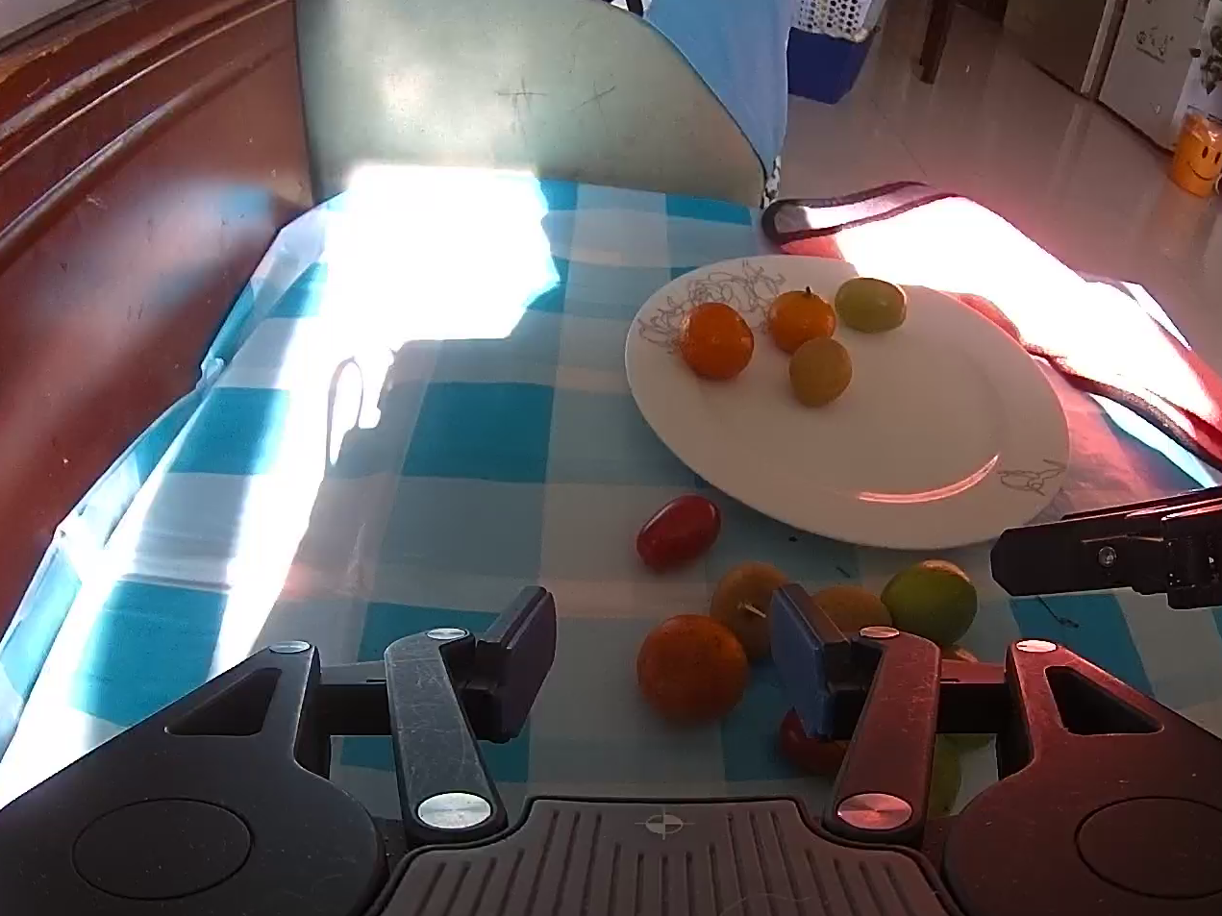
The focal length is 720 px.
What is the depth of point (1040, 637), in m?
0.227
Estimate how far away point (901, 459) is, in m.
0.283
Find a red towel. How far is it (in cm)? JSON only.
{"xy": [1147, 382], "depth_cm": 32.7}
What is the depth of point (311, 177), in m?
0.433
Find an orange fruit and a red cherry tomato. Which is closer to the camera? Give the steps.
Orange fruit: at (692, 667), depth: about 18.9 cm
Red cherry tomato: at (678, 531), depth: about 23.5 cm
Depths: 18.9 < 23.5
Closer: orange fruit
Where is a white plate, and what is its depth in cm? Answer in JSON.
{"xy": [907, 439], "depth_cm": 29.2}
